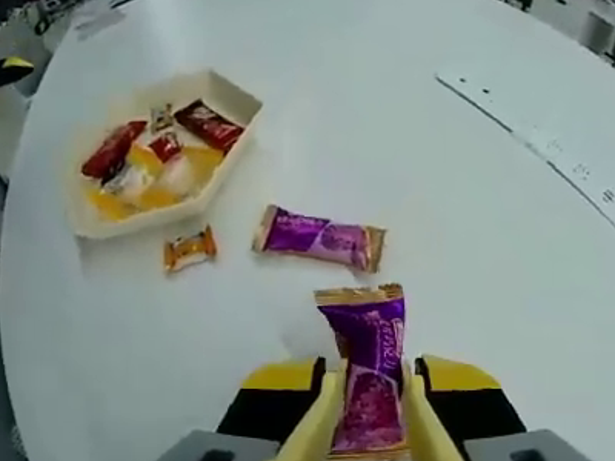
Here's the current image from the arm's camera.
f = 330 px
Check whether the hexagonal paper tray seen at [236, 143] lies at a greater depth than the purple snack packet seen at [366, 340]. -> yes
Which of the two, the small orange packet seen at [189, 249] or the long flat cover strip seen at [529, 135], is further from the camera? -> The long flat cover strip is more distant.
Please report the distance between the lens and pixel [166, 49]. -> Around 452 mm.
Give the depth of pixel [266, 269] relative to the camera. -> 223 mm or so.
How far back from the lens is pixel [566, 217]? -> 228 mm from the camera.
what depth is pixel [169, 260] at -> I'd estimate 223 mm.
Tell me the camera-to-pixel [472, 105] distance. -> It's 323 mm away.
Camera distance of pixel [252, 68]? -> 382 mm or so.
